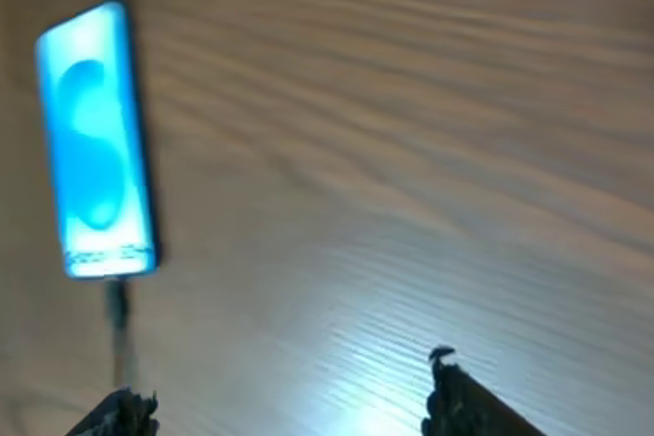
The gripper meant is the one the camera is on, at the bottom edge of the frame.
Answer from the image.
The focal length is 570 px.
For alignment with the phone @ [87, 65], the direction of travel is left.
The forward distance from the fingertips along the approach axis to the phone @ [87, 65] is 0.267 metres.
